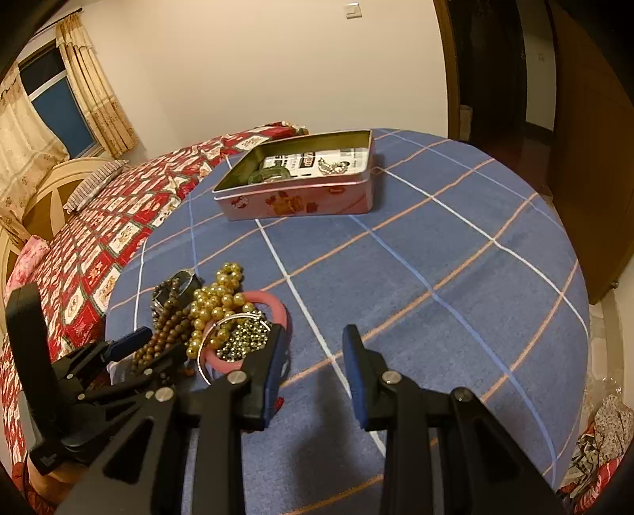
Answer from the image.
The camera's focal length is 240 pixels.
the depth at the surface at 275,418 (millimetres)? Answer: Its depth is about 135 mm.
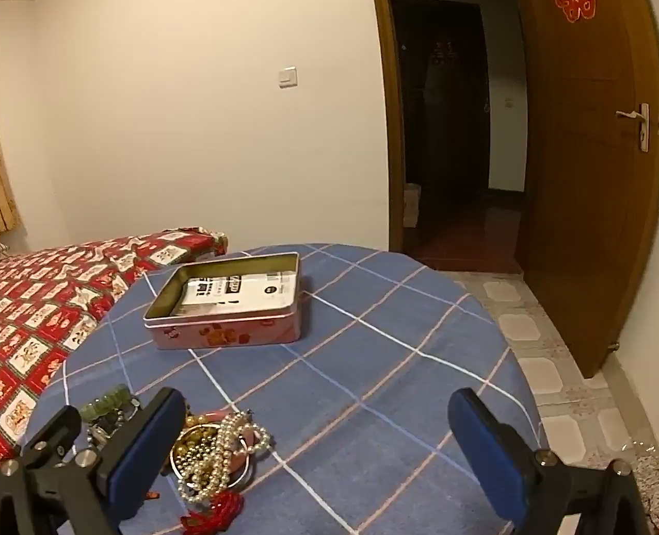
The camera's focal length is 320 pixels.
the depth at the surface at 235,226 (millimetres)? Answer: Its depth is about 1691 mm.
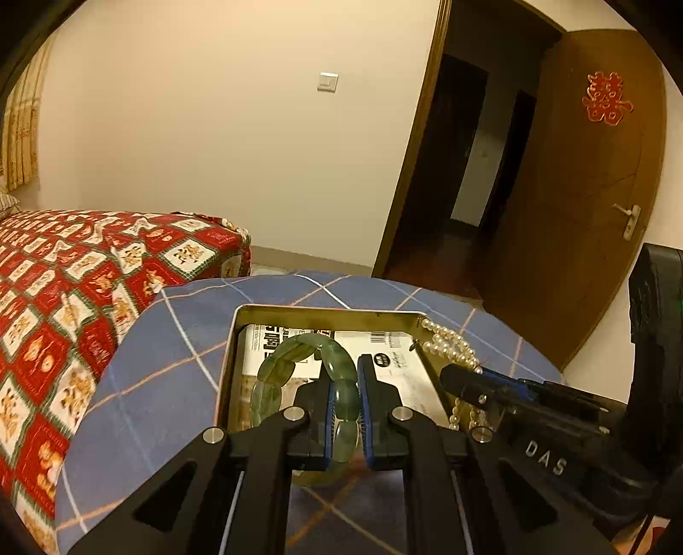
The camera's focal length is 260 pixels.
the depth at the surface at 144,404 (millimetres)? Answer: Its depth is about 161 mm.
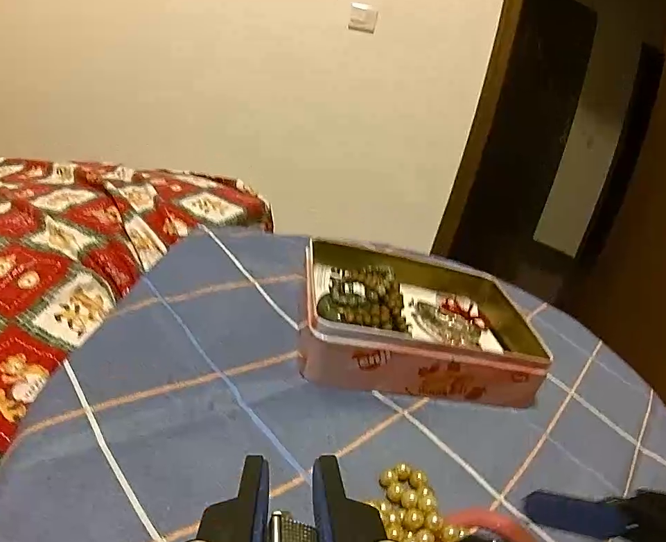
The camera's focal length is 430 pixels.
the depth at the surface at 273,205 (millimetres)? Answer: Its depth is about 1575 mm.
